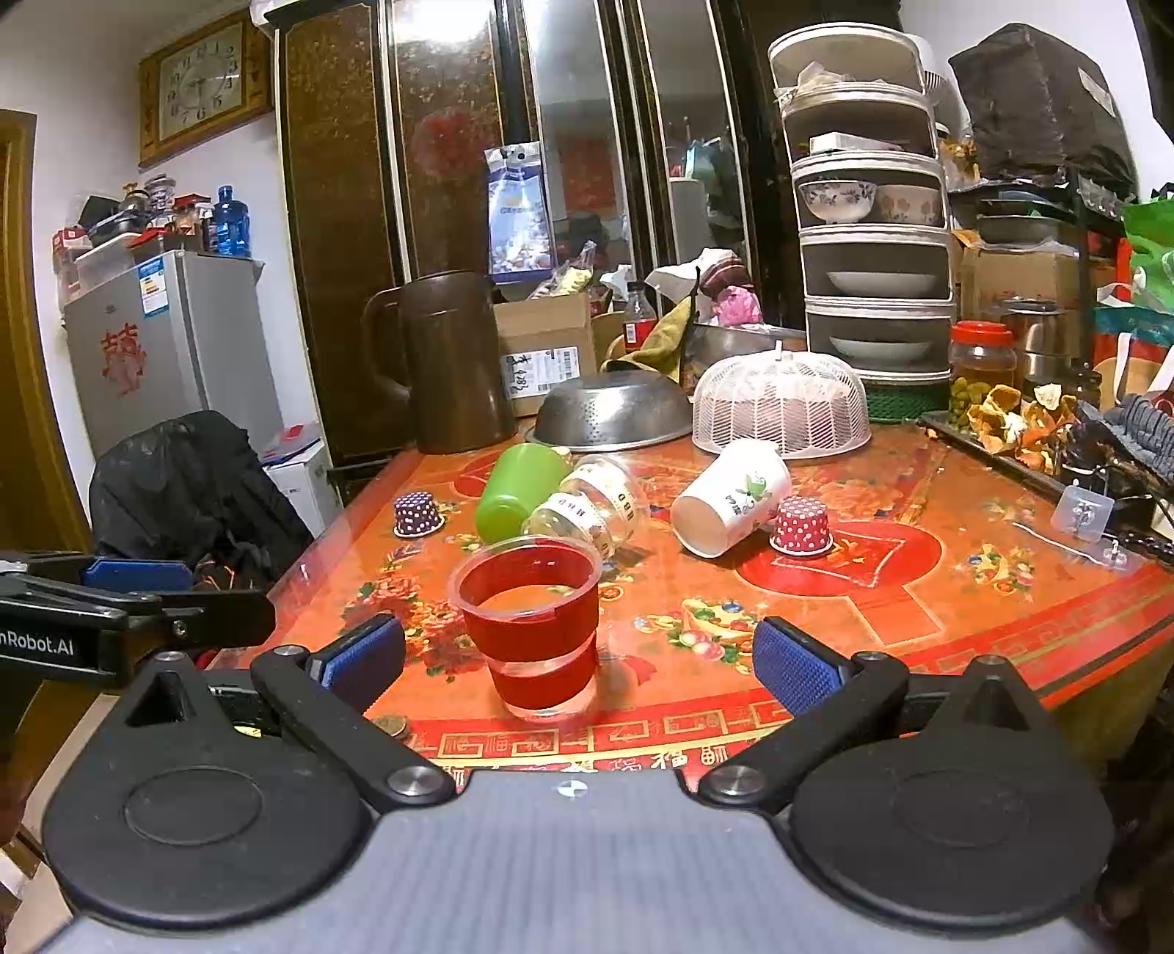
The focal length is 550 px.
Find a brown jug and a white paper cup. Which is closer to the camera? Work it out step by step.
Brown jug: at (434, 329), depth ≈ 71.0 cm
White paper cup: at (739, 492), depth ≈ 37.0 cm
Comparison: 37.0 < 71.0
Closer: white paper cup
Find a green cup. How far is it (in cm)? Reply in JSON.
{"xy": [527, 472], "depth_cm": 43.3}
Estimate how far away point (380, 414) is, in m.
1.359
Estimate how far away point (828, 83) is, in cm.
49.1
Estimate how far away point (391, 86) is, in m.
1.057
